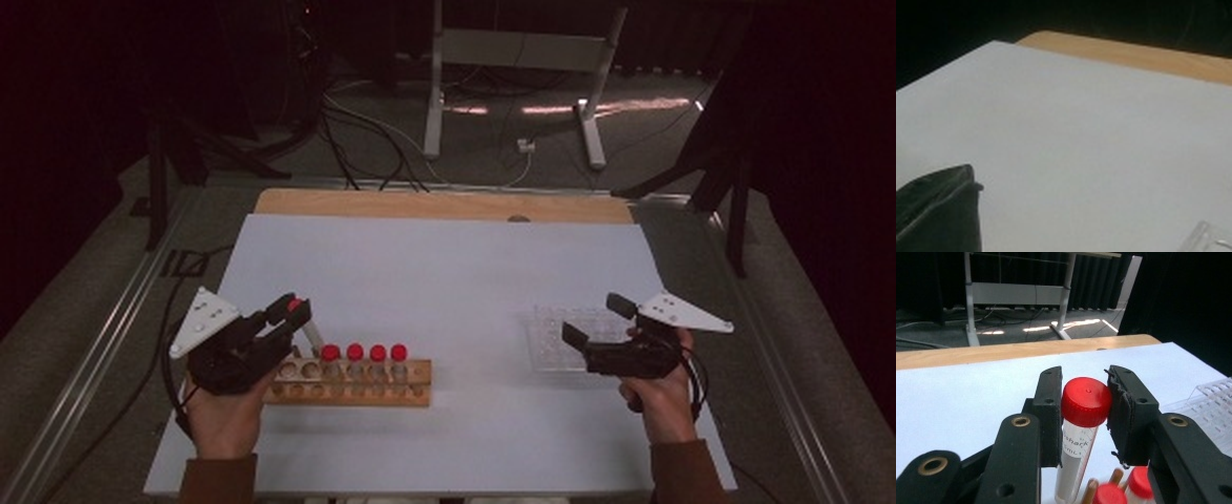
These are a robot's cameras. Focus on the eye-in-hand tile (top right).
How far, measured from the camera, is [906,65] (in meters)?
1.188

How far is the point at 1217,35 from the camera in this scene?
5.544ft

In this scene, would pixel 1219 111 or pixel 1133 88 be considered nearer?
pixel 1219 111

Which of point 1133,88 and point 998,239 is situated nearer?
point 998,239

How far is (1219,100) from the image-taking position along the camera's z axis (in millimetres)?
419

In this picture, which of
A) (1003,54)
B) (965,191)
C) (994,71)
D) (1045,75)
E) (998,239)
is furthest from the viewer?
(1003,54)

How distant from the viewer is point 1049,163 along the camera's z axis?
402 millimetres

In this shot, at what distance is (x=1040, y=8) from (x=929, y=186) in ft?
5.145

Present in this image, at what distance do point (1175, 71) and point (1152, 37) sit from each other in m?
1.186

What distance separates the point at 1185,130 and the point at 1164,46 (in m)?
1.356

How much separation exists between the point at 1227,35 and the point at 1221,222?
1682 mm

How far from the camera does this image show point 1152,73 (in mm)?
502

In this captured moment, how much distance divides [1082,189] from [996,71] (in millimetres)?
309

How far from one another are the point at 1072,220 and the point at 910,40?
993 mm

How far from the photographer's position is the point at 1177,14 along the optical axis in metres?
1.570

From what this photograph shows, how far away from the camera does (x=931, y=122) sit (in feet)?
1.729

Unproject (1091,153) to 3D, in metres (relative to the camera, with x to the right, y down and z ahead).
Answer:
(0.028, 0.027, 0.397)

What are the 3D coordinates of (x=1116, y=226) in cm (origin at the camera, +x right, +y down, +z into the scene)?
(4.0, 7.7, 31.0)

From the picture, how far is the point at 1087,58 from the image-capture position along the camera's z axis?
628 mm

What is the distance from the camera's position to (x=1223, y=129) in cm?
37.7

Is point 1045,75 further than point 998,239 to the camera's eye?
Yes

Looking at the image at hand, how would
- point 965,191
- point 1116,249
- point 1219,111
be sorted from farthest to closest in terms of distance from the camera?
point 1219,111 > point 1116,249 > point 965,191

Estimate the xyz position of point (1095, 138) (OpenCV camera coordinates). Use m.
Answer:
(0.033, 0.013, 0.418)
